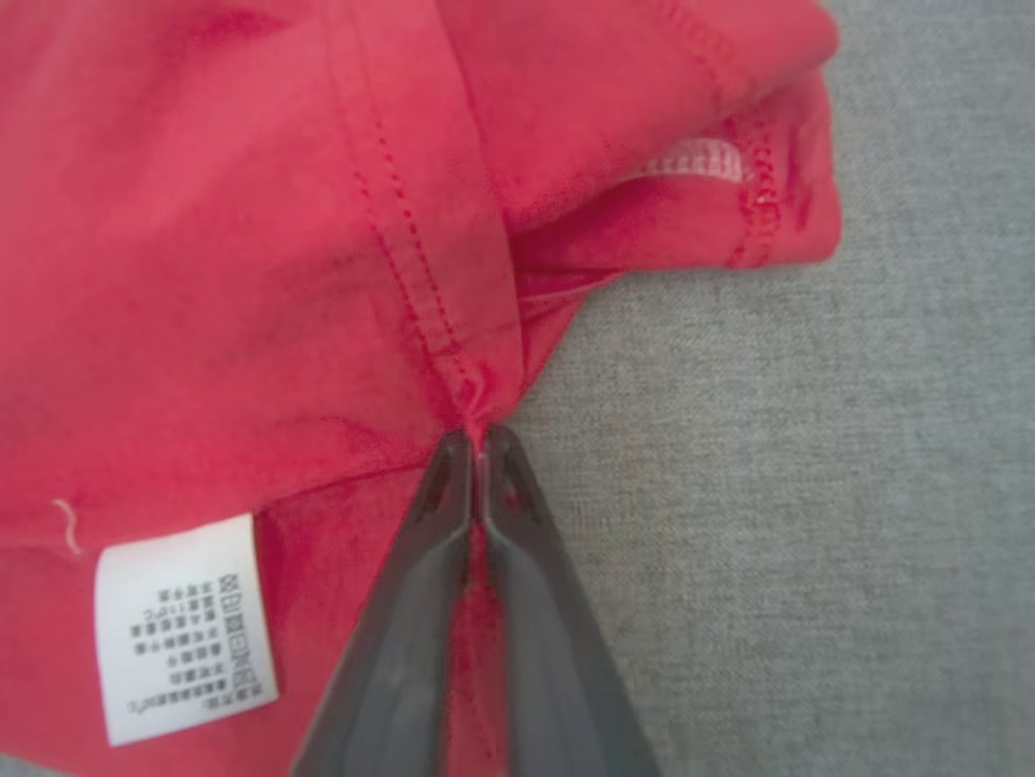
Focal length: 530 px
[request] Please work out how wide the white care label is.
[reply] about 2.9 centimeters
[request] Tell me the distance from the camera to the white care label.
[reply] about 9.4 centimeters
